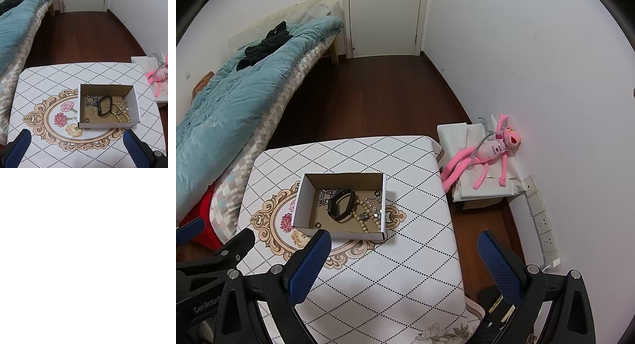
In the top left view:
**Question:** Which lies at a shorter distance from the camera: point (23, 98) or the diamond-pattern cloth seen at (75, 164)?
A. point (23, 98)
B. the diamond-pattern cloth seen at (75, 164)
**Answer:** B.

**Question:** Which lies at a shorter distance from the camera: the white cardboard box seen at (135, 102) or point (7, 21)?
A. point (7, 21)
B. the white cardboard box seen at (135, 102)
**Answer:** B.

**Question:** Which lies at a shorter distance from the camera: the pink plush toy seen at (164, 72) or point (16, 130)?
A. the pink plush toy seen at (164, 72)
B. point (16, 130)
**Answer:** B.

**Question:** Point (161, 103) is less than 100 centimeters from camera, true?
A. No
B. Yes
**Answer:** B.

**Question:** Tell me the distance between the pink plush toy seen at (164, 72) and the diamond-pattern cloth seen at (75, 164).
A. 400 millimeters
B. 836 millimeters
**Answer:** B.

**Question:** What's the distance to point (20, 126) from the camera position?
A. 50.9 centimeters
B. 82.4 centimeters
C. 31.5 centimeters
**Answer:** C.

